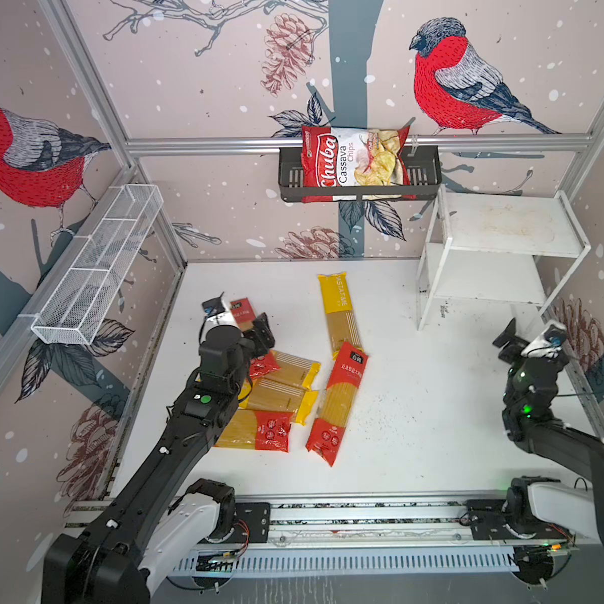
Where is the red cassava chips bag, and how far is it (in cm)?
(344, 162), 88.7 cm
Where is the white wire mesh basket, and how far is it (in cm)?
(74, 309), 71.7 cm
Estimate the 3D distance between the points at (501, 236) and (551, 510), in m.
0.53
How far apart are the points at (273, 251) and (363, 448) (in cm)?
70.8
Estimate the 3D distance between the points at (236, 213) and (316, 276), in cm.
32.0
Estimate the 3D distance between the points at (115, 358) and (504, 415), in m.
0.92
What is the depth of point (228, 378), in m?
0.59
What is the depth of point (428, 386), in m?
0.93
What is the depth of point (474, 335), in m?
1.06
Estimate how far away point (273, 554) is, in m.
0.71
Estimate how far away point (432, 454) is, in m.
0.84
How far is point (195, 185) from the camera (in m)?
1.06
